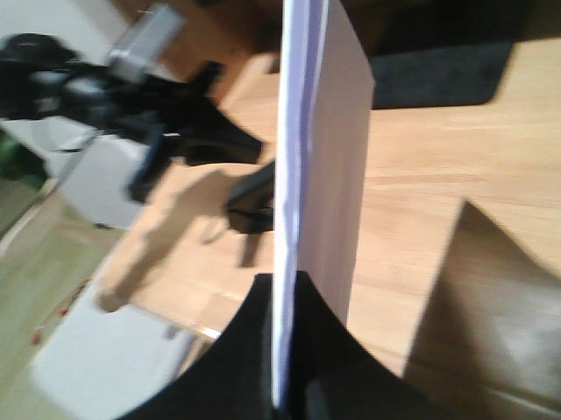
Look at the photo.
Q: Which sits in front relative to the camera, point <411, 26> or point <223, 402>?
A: Point <223, 402>.
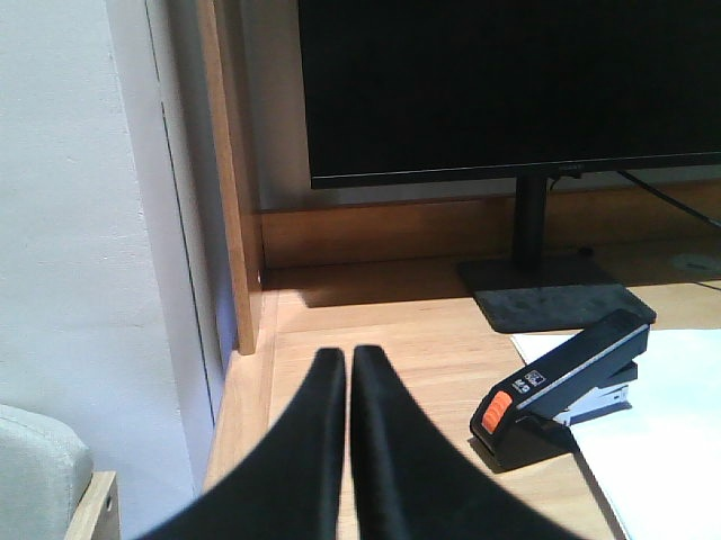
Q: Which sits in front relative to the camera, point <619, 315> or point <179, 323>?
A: Point <619, 315>.
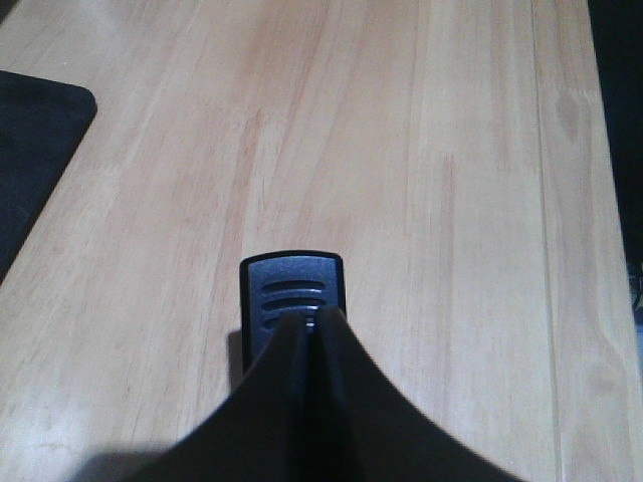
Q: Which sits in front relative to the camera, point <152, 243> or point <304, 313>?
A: Point <304, 313>.
